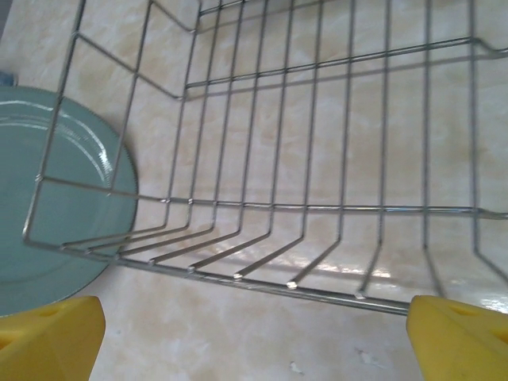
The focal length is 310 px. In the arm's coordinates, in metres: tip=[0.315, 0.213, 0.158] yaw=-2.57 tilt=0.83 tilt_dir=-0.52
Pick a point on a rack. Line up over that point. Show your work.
Rack: at (246, 77)
Spot straight below the gripper: (293, 304)
Error right in the image: about -0.078 m
Error up in the image: about 0.198 m
Image right, in the arm's axes = (cos(yaw), sin(yaw)) = (cos(-2.57), sin(-2.57)) = (-0.841, -0.541)
Image up, in the arm's axes = (-sin(yaw), cos(yaw)) = (0.541, -0.841)
Move = error right * image right + error up * image up = -0.078 * (-0.841, -0.541) + 0.198 * (0.541, -0.841) = (0.173, -0.124) m
Target = tip + move = (0.315, 0.213) + (0.173, -0.124) = (0.488, 0.089) m
Length of the move = sqrt(0.173^2 + (-0.124)^2) = 0.213 m
Lined up before the move (within 0.02 m)? 0.213 >= 0.02, so no
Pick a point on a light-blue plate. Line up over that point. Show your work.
Light-blue plate: at (37, 277)
Spot straight below the gripper: (293, 304)
Error right in the image: about -0.312 m
Error up in the image: about 0.012 m
Image right, in the arm's axes = (cos(yaw), sin(yaw)) = (cos(-2.57), sin(-2.57)) = (-0.841, -0.541)
Image up, in the arm's axes = (-sin(yaw), cos(yaw)) = (0.541, -0.841)
Move = error right * image right + error up * image up = -0.312 * (-0.841, -0.541) + 0.012 * (0.541, -0.841) = (0.269, 0.159) m
Target = tip + move = (0.315, 0.213) + (0.269, 0.159) = (0.584, 0.372) m
Length of the move = sqrt(0.269^2 + 0.159^2) = 0.312 m
Lined up before the move (within 0.02 m)? 0.312 >= 0.02, so no
